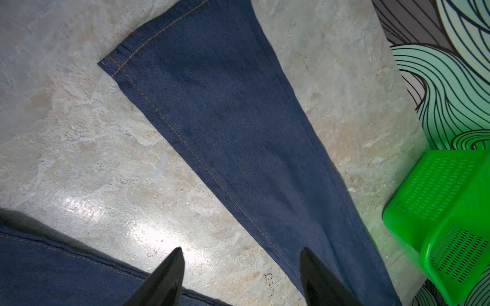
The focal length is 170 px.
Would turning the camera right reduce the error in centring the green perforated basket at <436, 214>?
yes
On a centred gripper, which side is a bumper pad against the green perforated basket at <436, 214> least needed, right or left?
left
